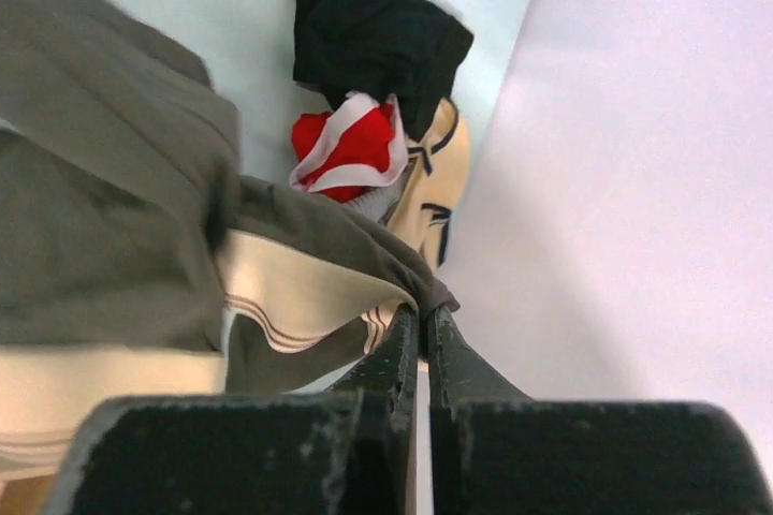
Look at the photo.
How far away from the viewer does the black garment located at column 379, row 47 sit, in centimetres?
around 40.5 centimetres

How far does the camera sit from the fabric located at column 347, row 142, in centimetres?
around 39.8 centimetres

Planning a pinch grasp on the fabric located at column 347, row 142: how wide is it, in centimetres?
around 7.1 centimetres

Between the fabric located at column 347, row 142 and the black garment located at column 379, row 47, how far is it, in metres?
around 0.090 metres

